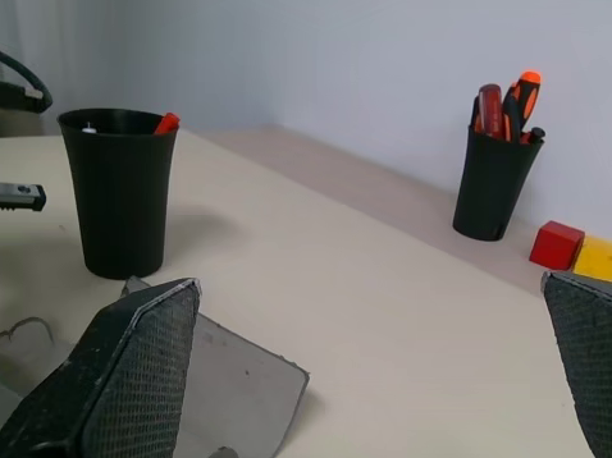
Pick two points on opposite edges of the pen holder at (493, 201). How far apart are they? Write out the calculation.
True size ≈ 10.9 cm
Endpoints: (486, 239), (505, 141)
Size in pixels = √((505 - 486)² + (239 - 141)²) = 100 px
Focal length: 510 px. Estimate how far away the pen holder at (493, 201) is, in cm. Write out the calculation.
Depth = focal length · true size / size in pixels = 510 · 10.9 / 100 = 55.6 cm
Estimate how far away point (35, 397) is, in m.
0.060
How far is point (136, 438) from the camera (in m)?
0.070
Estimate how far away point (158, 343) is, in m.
0.079
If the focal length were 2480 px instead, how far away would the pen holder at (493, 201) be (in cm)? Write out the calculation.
Depth = focal length · true size / size in pixels = 2480 · 10.9 / 100 = 270.3 cm
